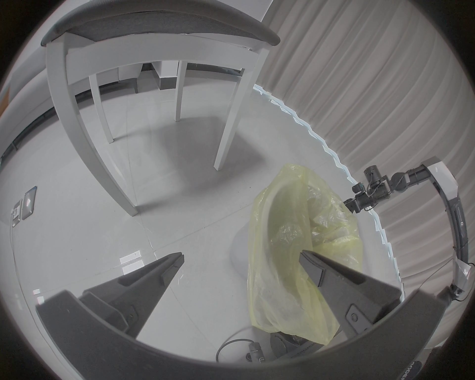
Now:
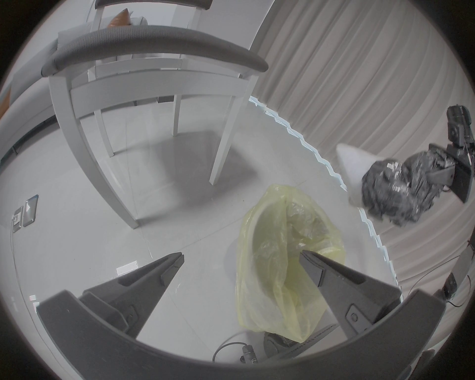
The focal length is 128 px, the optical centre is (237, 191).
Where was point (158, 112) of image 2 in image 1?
[160, 99]
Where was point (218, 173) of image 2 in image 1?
[224, 158]
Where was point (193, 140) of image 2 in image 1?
[196, 126]
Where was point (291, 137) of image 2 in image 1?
[298, 125]
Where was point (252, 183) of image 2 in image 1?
[259, 170]
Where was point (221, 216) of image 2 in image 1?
[226, 203]
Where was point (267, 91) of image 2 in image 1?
[273, 79]
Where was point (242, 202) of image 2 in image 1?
[249, 189]
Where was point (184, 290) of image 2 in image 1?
[186, 283]
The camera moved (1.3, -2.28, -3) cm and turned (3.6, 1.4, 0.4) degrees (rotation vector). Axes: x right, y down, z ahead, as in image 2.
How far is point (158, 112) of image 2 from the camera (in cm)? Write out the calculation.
Match in image 1: (160, 99)
Lens distortion: too large to triangulate
Depth by eye ≈ 68.6 cm
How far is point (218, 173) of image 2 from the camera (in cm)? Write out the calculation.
Match in image 1: (224, 158)
Lens distortion: small
Without the rotation = (224, 158) rotated by (-3.6, -1.4, -0.4) degrees = (221, 166)
Parallax in y = 166 - 173 = -7 px, too small to triangulate
Depth by eye ≈ 47.8 cm
